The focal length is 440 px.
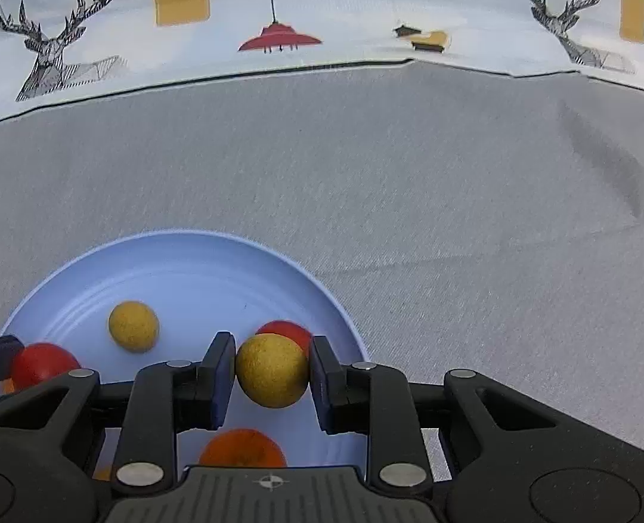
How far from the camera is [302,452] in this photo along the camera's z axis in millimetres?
196

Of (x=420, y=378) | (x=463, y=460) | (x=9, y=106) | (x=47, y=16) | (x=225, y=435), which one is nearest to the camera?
(x=463, y=460)

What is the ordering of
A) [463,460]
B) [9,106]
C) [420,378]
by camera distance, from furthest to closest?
[9,106], [420,378], [463,460]

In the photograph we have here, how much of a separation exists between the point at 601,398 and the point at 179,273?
0.847ft

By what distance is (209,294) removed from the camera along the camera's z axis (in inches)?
9.40

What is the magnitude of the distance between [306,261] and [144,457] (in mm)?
205

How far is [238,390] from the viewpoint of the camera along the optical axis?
0.692 feet

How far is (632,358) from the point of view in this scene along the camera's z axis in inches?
9.06

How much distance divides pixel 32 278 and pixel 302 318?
17.7 centimetres

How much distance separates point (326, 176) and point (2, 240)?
237mm

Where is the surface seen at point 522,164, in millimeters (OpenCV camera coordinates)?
(157, -73, 317)

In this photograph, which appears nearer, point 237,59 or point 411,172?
point 411,172

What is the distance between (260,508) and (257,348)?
0.08 m

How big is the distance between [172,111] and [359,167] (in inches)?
6.41

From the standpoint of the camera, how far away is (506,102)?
36.0 centimetres

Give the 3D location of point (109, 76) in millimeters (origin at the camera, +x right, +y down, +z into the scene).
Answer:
(-203, -180, 369)

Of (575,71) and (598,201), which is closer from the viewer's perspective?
(598,201)

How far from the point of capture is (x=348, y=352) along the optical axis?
208 mm

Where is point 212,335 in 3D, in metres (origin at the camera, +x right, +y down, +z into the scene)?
(-0.057, 0.039, 0.227)

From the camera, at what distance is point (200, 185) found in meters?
0.29

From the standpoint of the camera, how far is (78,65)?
384mm

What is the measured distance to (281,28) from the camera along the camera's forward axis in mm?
415

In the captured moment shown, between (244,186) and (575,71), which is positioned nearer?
(244,186)
